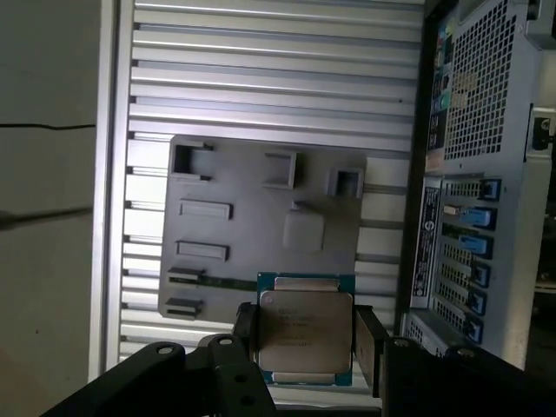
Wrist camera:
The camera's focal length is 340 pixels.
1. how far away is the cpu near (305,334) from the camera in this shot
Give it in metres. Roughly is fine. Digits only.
0.16
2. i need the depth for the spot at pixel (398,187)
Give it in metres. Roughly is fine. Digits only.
0.38
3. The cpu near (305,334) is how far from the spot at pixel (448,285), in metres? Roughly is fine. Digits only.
0.23
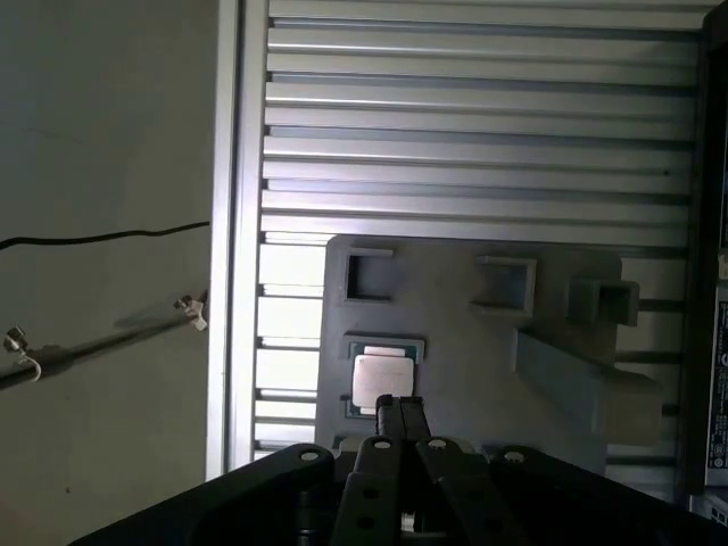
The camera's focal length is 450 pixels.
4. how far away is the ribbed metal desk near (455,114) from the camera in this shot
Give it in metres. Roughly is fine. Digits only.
0.33
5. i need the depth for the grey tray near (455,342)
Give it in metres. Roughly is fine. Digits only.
0.33
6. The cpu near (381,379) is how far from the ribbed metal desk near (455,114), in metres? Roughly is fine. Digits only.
0.20
